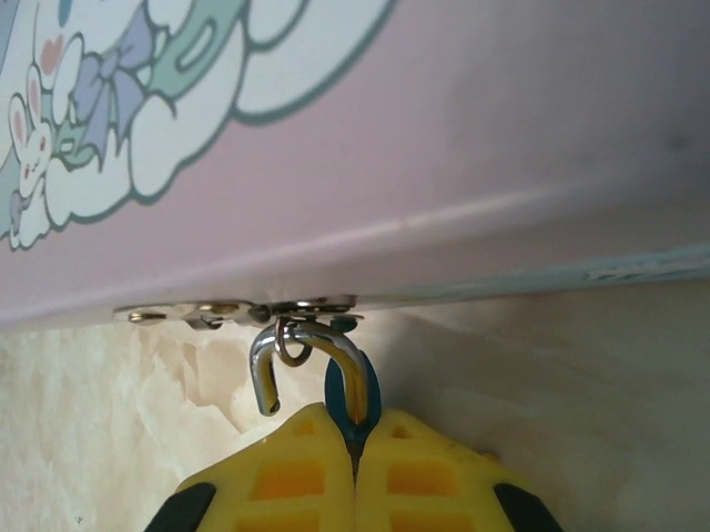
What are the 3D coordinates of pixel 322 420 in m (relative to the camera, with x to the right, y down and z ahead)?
(-0.006, 0.029, 0.084)

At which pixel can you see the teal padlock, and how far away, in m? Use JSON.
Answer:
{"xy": [364, 397], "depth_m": 0.086}

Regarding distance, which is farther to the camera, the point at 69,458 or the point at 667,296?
the point at 69,458

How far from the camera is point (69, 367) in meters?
0.236

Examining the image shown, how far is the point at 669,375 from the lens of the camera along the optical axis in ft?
0.246

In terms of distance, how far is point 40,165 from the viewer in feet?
0.212

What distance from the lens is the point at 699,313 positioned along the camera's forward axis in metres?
0.074

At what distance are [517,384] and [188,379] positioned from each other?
0.124 meters

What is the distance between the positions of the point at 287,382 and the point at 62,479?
0.180 m

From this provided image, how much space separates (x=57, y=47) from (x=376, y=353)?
0.291 feet

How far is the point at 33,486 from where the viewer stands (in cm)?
24.9

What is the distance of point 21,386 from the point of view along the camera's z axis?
0.281 m

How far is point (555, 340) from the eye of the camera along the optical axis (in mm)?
87

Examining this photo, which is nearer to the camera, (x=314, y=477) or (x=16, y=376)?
(x=314, y=477)

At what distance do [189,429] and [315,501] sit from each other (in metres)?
0.119

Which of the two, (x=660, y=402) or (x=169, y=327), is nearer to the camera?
(x=660, y=402)

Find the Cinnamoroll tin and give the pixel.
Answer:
(444, 166)

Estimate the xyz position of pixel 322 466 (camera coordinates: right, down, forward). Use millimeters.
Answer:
(-5, 31, 69)

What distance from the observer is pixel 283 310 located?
0.081m
